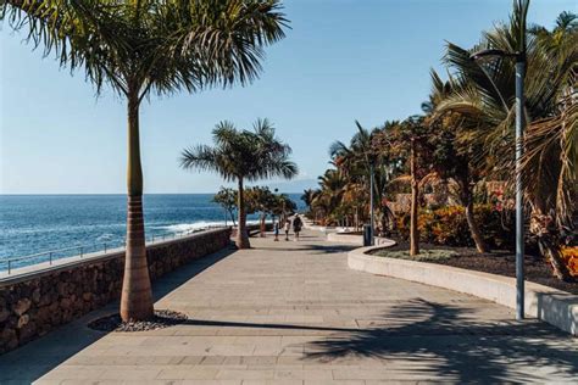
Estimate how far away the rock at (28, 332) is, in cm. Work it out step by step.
Opposite edges: (32, 322), (21, 343)
True size: about 34.2 cm
Size in the image = sqrt((32 - 21)^2 + (343 - 322)^2) = 24 px
Focal length: about 470 px
Depth = focal length * true size / size in the image = 470 * 34.2 / 24 = 669.8 cm
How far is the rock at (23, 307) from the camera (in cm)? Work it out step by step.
Opposite edges: (15, 313), (30, 300)
True size: about 27.7 cm
Size in the image = sqrt((30 - 15)^2 + (313 - 300)^2) = 20 px
Depth = focal length * true size / size in the image = 470 * 27.7 / 20 = 651.0 cm
